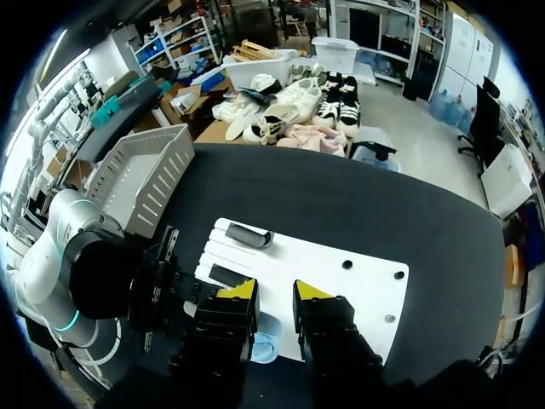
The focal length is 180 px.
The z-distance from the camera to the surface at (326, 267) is 22 centimeters.
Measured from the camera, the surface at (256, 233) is 23 centimeters away.
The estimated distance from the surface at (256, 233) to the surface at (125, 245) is 16 centimeters.
